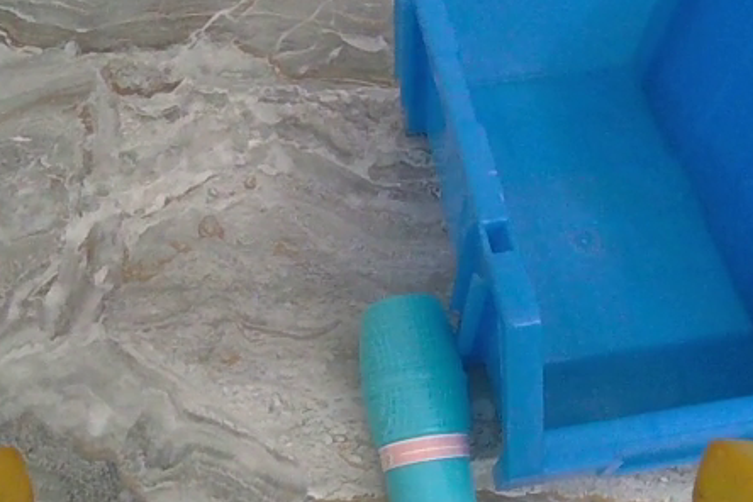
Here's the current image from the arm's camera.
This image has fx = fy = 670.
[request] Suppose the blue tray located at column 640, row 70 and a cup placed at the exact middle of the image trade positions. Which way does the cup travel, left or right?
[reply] right
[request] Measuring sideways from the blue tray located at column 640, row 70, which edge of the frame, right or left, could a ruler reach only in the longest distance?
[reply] left
